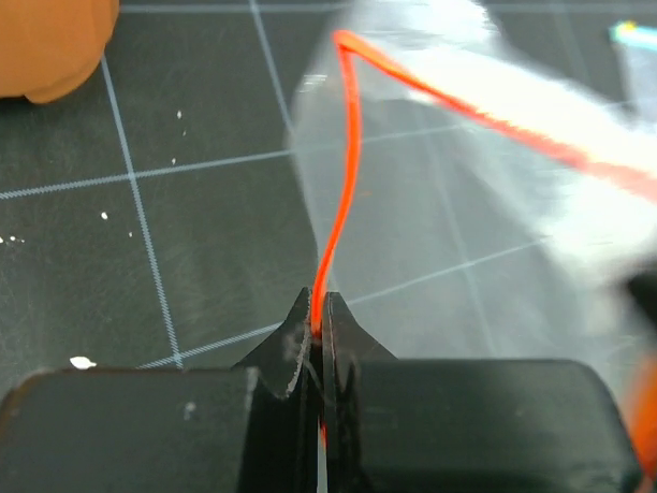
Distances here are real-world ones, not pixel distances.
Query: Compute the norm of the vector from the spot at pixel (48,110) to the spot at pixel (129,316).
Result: 12.4 centimetres
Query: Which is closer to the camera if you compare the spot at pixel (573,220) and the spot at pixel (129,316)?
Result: The spot at pixel (129,316)
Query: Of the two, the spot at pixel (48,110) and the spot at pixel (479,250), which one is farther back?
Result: The spot at pixel (479,250)
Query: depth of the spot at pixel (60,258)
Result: 22.3 centimetres
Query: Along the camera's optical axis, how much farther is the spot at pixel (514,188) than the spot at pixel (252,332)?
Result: 9.8 centimetres
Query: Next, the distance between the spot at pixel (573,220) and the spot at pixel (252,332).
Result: 29.5 centimetres
